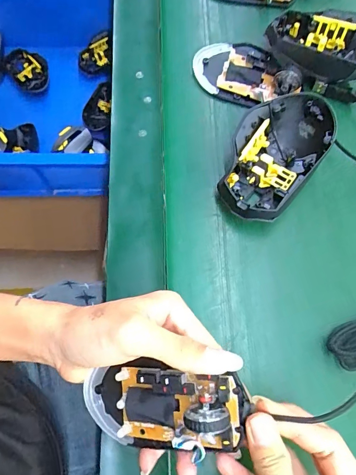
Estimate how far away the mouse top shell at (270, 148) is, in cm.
31.9
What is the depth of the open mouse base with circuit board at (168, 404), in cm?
23.1
